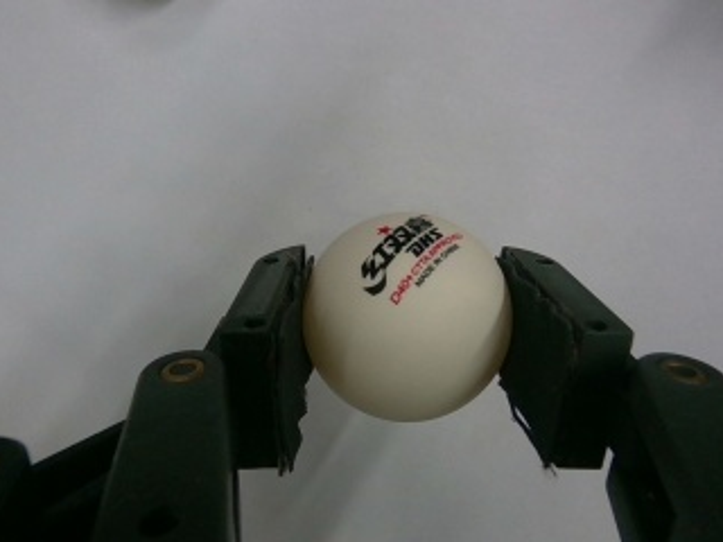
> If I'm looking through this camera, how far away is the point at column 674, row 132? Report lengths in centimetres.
18.8
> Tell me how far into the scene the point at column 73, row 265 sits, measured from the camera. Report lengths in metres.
0.165
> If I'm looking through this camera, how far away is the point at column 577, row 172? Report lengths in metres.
0.183
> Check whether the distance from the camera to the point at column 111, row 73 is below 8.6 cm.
No.
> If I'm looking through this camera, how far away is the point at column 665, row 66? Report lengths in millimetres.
195
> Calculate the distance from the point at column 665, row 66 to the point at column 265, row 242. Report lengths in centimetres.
17.2
